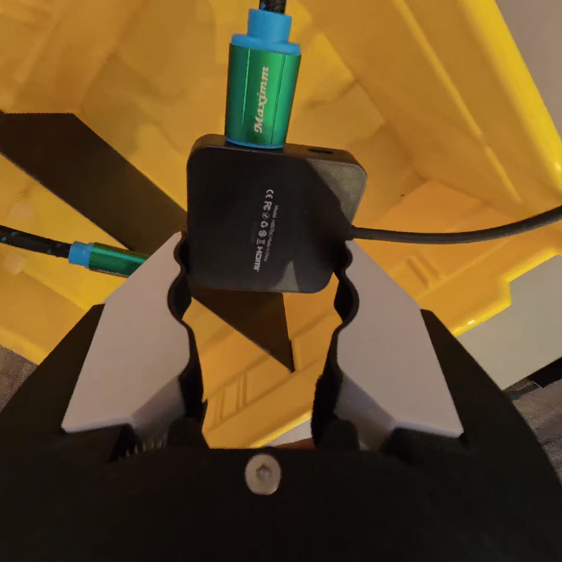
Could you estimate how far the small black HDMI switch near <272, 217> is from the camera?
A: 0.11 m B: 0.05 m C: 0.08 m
A
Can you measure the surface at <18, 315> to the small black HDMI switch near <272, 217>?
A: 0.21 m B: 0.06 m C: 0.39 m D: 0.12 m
A
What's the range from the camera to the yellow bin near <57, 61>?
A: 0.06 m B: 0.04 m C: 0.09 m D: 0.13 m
D
